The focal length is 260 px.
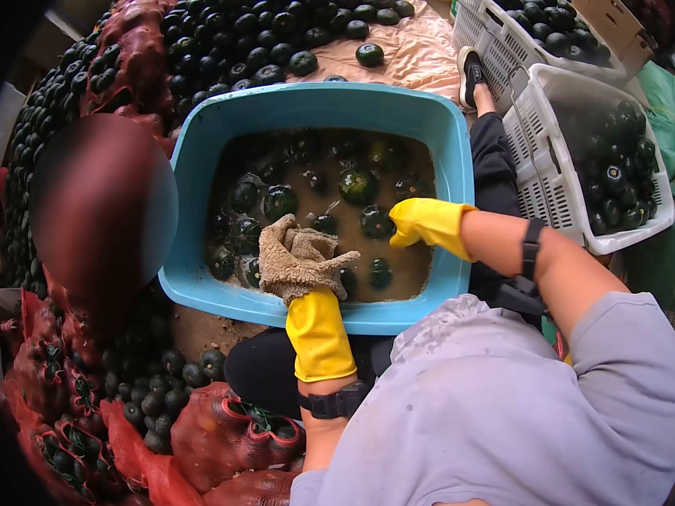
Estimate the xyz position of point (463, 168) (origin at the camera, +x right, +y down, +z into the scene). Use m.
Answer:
(0.216, -0.147, 0.395)

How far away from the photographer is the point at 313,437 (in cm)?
28.8

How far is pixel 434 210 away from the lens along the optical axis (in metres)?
0.371

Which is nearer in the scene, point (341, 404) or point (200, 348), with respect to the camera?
point (341, 404)

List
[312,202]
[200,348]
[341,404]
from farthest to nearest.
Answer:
[200,348] → [312,202] → [341,404]

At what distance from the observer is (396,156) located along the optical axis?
0.542 m

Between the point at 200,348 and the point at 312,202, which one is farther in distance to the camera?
the point at 200,348

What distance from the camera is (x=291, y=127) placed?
21.90 inches

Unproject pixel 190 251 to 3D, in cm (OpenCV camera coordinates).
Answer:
(-33.8, -0.2, 52.5)

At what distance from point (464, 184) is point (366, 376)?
35.5 cm

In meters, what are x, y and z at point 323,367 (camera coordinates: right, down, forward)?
(-0.021, 0.153, 0.324)

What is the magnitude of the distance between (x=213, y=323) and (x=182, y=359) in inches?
7.86

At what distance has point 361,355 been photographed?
1.364 ft

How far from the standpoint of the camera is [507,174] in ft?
1.543

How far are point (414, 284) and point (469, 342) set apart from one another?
0.846 feet

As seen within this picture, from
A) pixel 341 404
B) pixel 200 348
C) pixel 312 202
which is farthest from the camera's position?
pixel 200 348

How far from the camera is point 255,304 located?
494mm

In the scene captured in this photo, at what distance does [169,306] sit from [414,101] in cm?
96.3

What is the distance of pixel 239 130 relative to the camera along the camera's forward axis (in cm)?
55.6

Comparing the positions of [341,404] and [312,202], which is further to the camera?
[312,202]

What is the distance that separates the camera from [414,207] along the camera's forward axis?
41.7 cm

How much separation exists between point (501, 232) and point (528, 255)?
0.156 feet

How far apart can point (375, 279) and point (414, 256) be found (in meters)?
0.097
